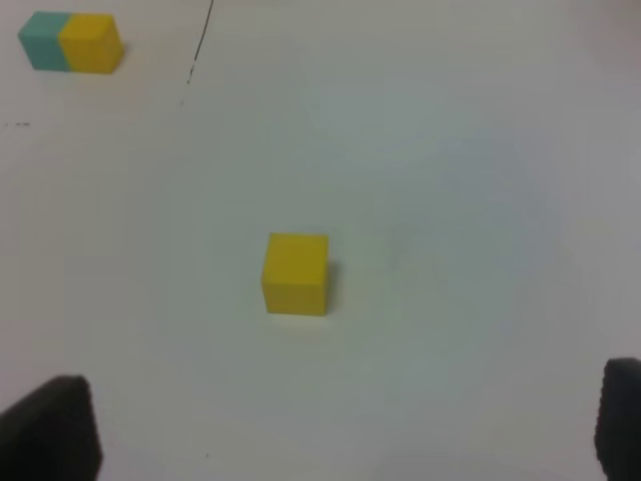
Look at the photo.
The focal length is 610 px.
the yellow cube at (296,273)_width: 4.1 centimetres
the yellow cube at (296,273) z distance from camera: 38.3 centimetres
